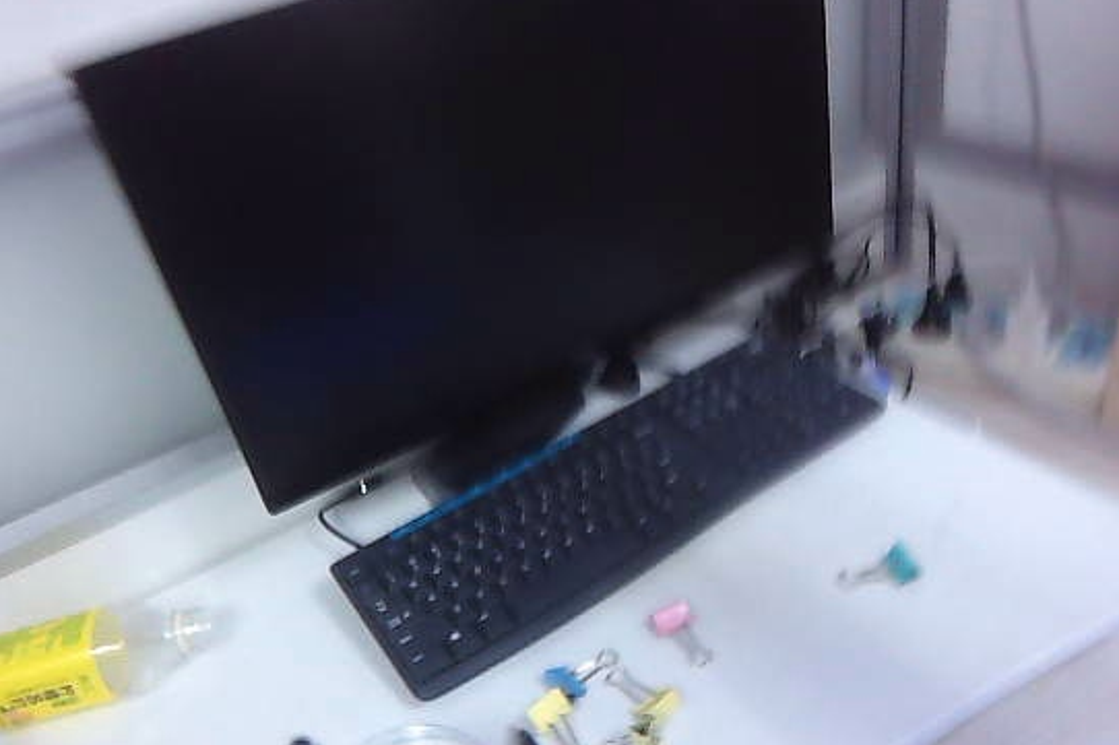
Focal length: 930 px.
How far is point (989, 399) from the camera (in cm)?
83.9
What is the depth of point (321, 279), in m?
0.62
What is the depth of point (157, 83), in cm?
52.7
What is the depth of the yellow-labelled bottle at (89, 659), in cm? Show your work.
Real span ≈ 6.4 cm
Opposite edges: (77, 613), (101, 702)
Apparent span = √((101 - 77)² + (702 - 613)²) = 92 px
Depth = focal length × real span / apparent span = 930 × 6.4 / 92 = 64.7 cm
